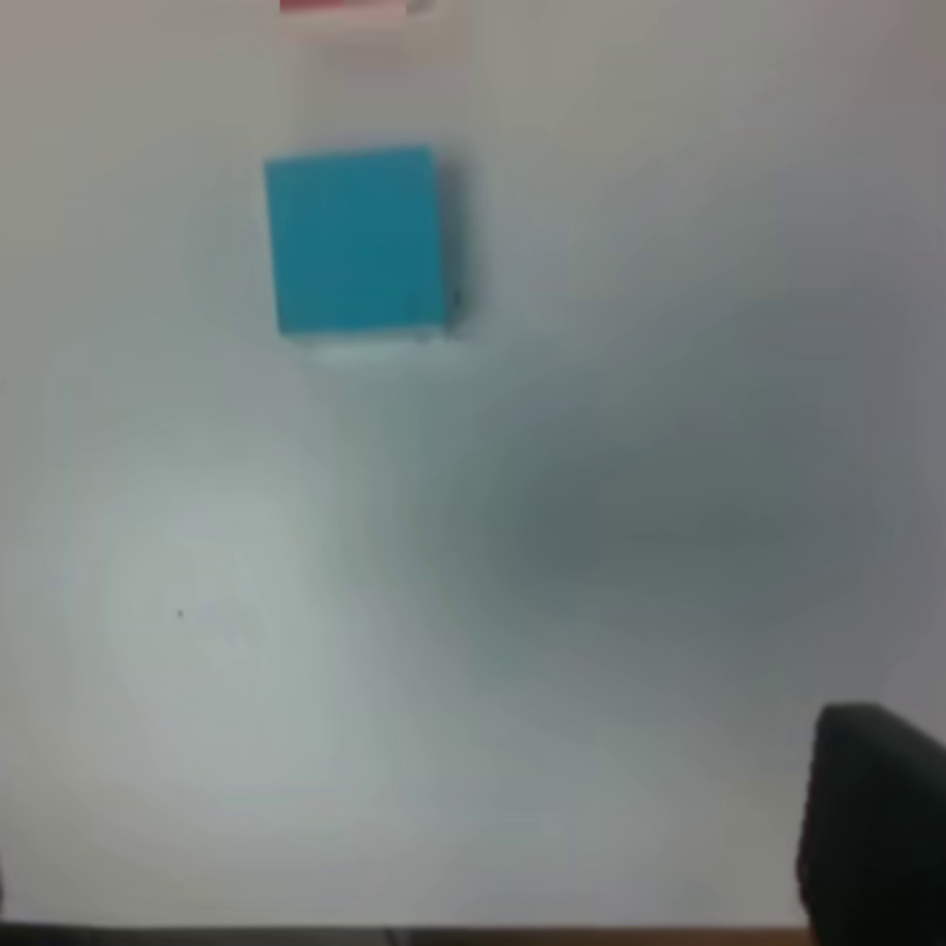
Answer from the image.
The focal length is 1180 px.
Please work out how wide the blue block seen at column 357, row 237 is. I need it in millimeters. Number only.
41
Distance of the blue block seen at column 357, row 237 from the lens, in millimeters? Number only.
281
